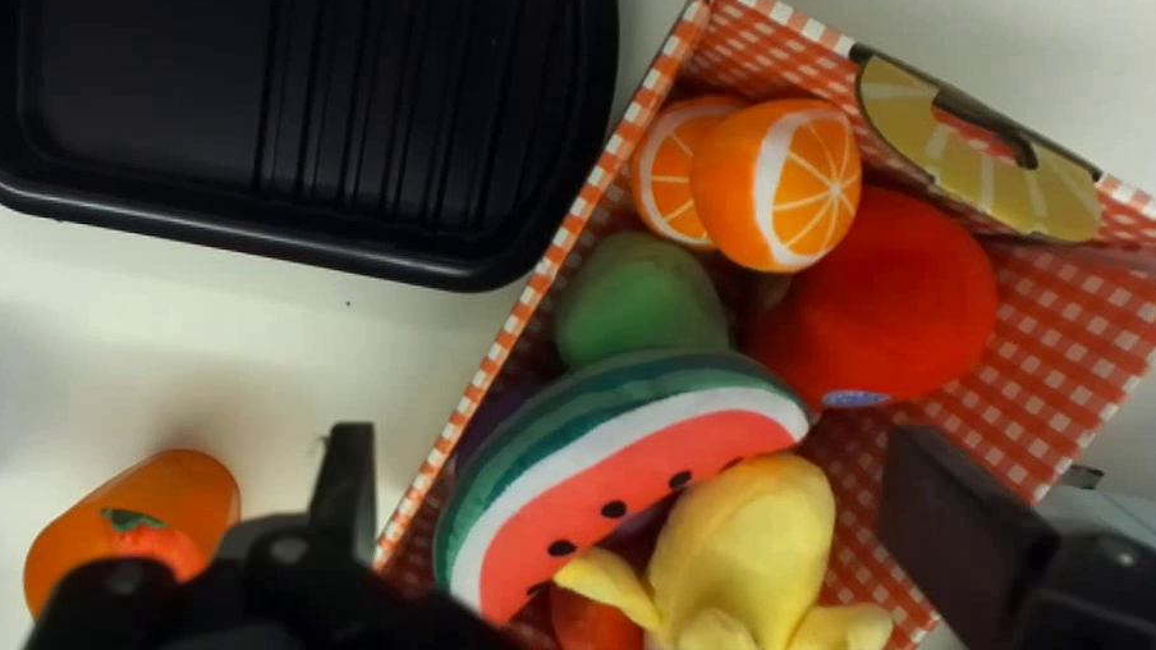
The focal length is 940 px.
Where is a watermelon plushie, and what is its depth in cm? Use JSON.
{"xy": [611, 479], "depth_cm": 29.6}
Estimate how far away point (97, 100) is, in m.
0.385
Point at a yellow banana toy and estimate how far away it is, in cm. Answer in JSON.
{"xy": [752, 539], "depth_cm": 31.1}
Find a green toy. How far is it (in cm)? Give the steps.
Position in the image: (643, 301)
Endpoints: (555, 307), (715, 287)
Size in the image = sqrt((715 - 555)**2 + (307 - 287)**2) = 161 px
Actual size ~ 5.8 cm
Depth = focal length * actual size / size in the image = 940 * 5.8 / 161 = 33.9 cm
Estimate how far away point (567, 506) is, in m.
0.301
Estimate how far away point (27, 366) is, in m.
0.423
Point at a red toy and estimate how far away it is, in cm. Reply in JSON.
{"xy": [893, 301], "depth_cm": 30.4}
